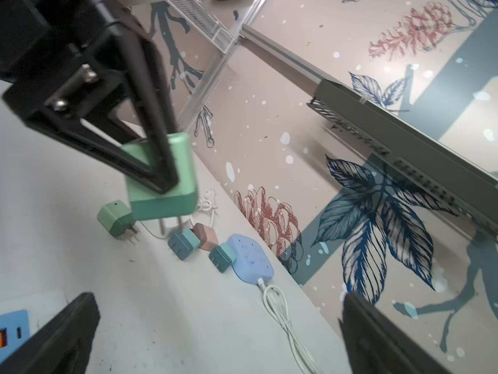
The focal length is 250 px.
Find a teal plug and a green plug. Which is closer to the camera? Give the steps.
Teal plug: at (182, 243), depth ≈ 42.1 cm
Green plug: at (153, 206), depth ≈ 15.1 cm
Depths: 15.1 < 42.1
Answer: green plug
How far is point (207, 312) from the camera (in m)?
0.376
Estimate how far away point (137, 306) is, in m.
0.313
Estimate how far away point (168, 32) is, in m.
0.729
